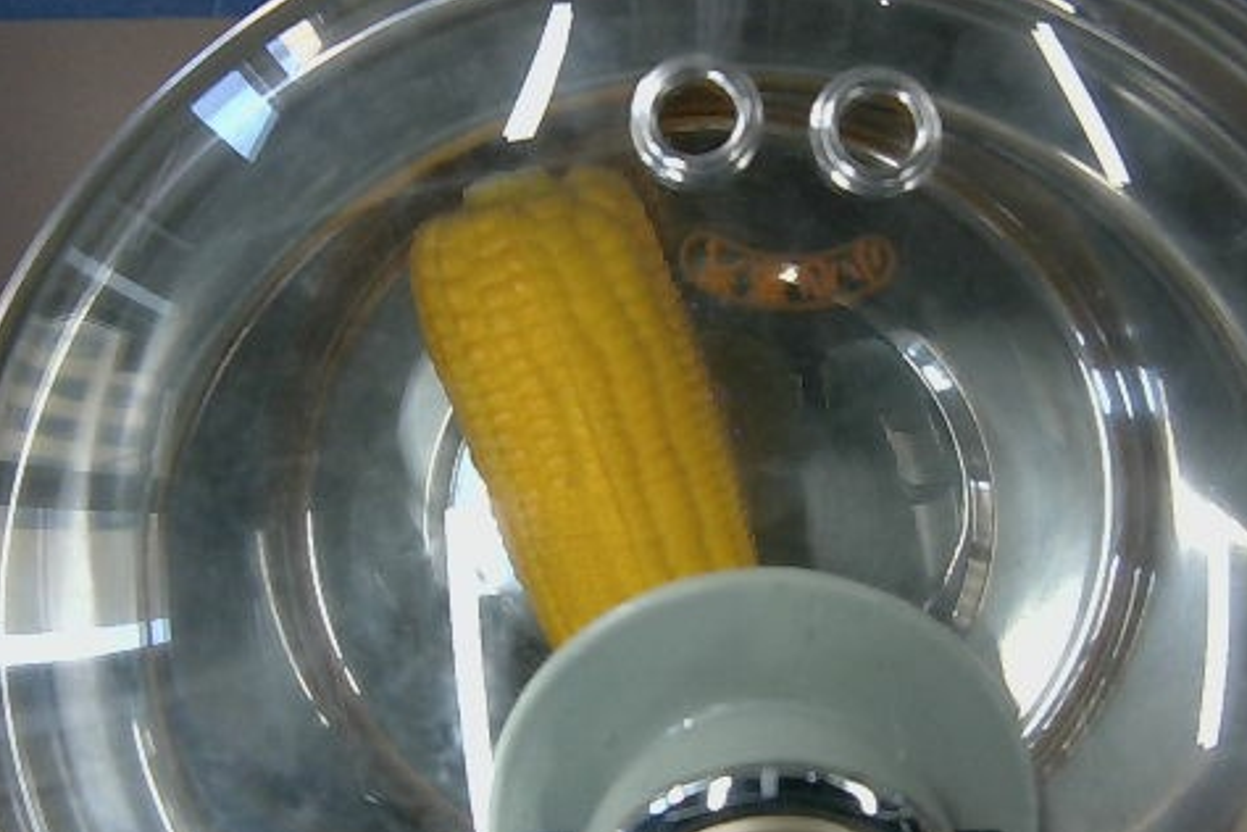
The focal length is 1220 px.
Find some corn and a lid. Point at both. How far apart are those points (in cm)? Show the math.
Corn: pixel (548, 306), depth: about 22.2 cm
Lid: pixel (1098, 343), depth: about 25.2 cm
Offset across the image: about 11.1 cm
Depth offset = 25.2 - 22.2 = 3.0 cm
Distance = sqrt(offset across the image^2 + depth offset^2) = sqrt(11.1^2 + 3.0^2) = 11.5 cm
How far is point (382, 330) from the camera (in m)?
0.243
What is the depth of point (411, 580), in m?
0.280
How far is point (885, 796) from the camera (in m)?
0.134
